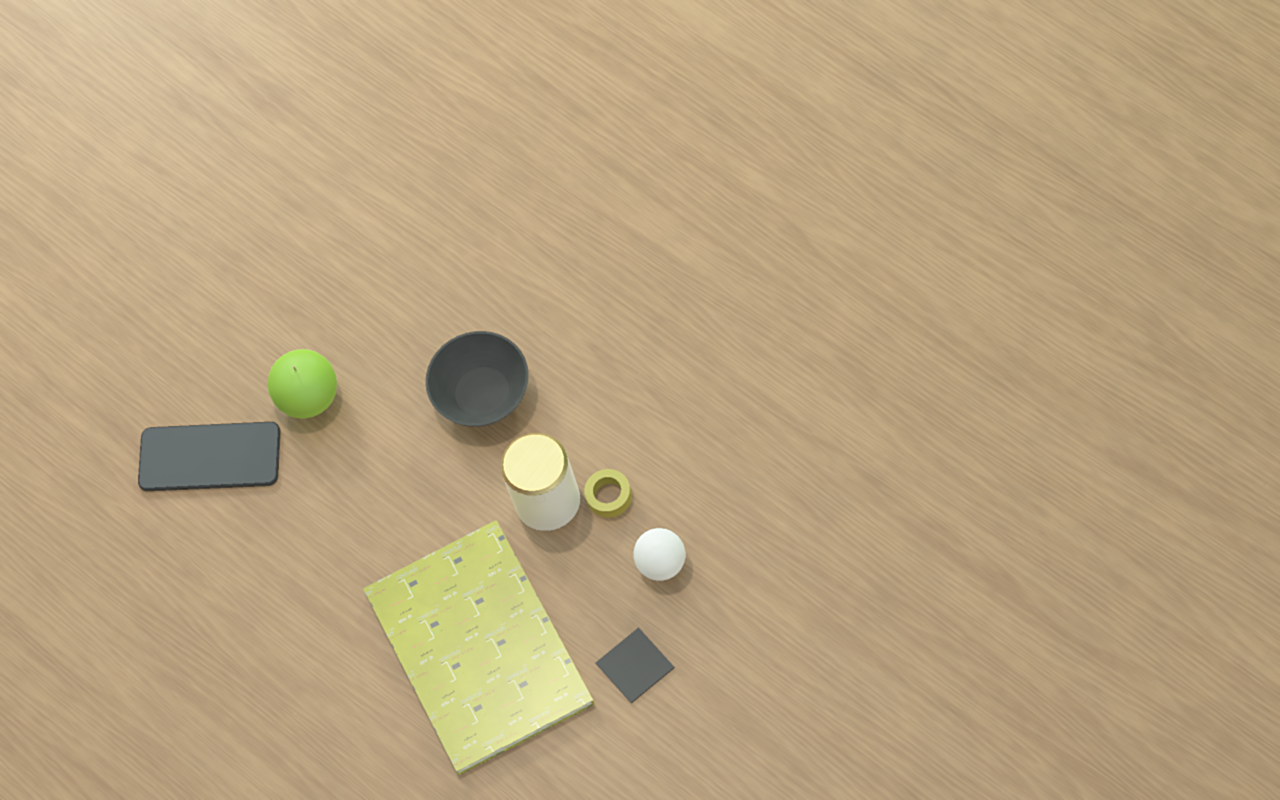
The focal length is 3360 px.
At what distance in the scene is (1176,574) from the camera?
3.624 metres

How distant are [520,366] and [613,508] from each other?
20.5 cm

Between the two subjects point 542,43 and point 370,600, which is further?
point 542,43

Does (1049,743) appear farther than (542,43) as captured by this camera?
No

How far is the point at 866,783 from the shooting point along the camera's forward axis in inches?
140.44

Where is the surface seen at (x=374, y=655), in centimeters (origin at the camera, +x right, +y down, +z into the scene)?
(-29.2, 28.1, 369.4)

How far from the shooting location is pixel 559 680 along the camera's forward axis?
143.36 inches

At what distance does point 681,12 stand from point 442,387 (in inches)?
21.88

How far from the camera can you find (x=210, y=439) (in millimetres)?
3818

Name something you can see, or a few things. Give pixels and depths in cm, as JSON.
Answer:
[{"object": "tile", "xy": [634, 665], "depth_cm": 365.0}]

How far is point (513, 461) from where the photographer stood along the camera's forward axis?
3.650 metres

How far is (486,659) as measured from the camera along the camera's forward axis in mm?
3661

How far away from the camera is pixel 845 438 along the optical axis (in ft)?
12.257

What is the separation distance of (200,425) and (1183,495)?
1.108 metres

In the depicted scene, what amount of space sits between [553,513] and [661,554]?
0.133 metres

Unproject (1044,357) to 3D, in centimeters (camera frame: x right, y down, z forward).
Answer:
(45.2, -4.7, 374.9)

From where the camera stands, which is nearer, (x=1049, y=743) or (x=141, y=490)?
(x=1049, y=743)

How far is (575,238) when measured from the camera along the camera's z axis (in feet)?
12.730
